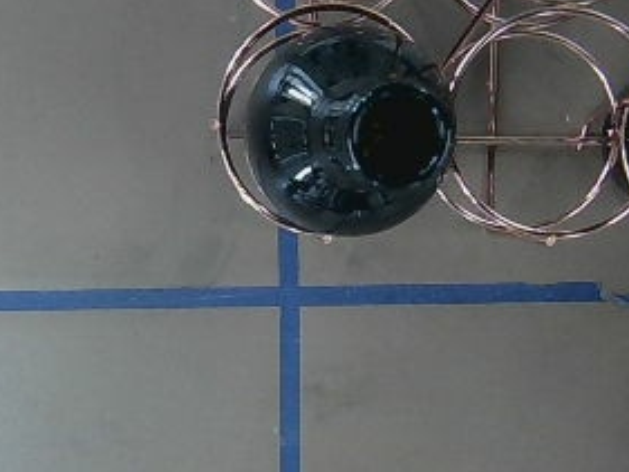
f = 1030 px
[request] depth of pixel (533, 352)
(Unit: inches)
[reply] Depth: 20.2 in.
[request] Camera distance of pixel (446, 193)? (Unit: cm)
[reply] The camera is 50.7 cm from pixel (446, 193).
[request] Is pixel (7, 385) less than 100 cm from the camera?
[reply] yes
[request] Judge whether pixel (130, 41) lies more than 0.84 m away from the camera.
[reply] no
